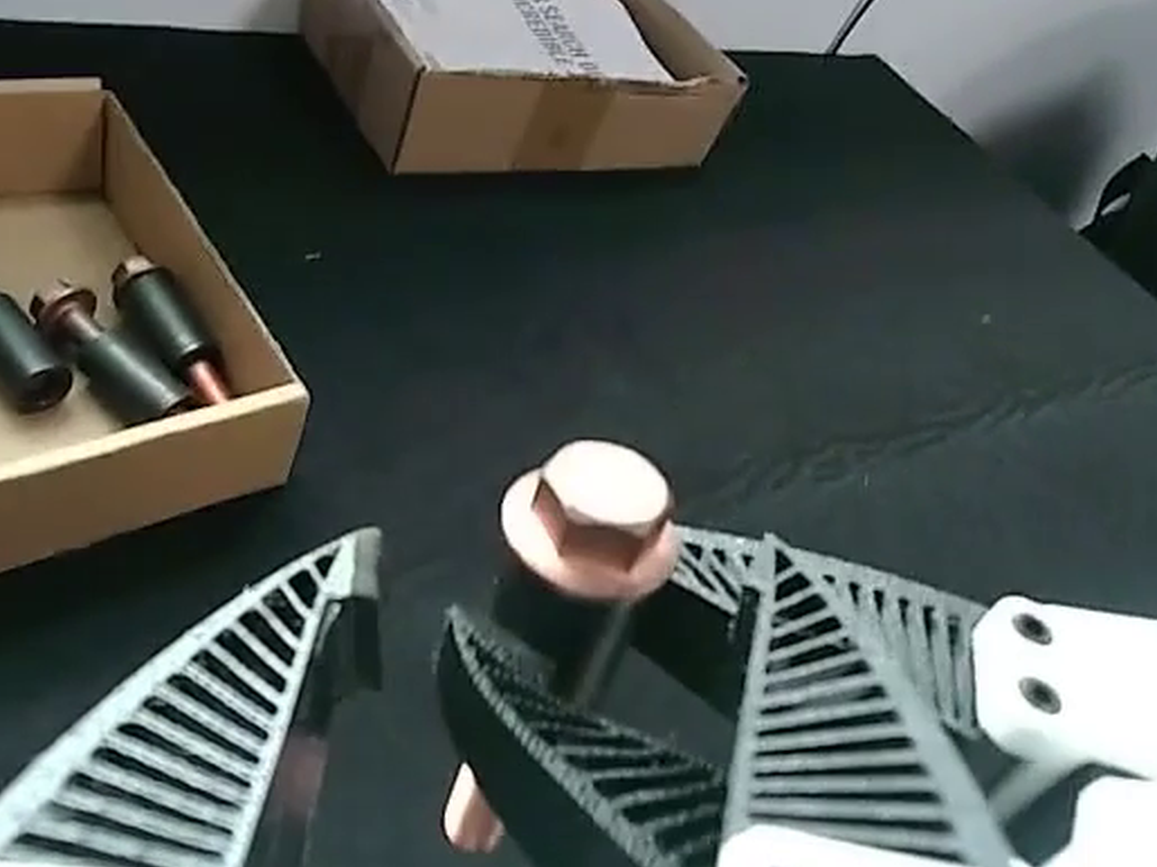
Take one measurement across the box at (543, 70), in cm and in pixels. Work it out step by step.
Actual size ≈ 24.3 cm
Opposite edges: (310, 47), (744, 91)
Apparent size = √((744 − 310)² + (91 − 47)²) = 436 px
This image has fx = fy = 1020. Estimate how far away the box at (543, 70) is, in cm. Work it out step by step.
Distance = focal length × actual size ÷ apparent size = 1020 × 24.3 ÷ 436 = 56.8 cm
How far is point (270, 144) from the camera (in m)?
0.489
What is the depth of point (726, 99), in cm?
58.2
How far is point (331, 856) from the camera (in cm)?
28.9
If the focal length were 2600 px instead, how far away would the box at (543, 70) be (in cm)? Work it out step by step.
Distance = focal length × actual size ÷ apparent size = 2600 × 24.3 ÷ 436 = 144.9 cm
